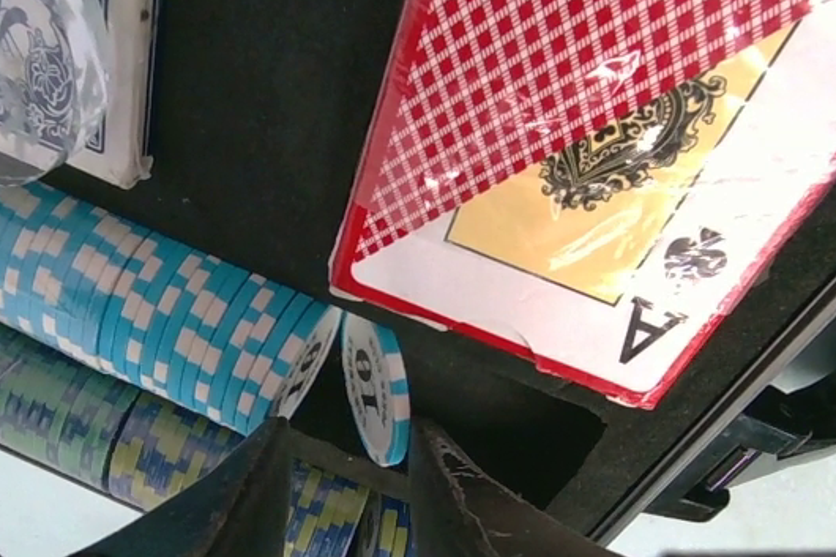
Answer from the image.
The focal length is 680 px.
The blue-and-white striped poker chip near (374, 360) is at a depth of 14.4 centimetres.
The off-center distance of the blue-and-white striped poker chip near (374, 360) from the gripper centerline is 0.6 centimetres right.
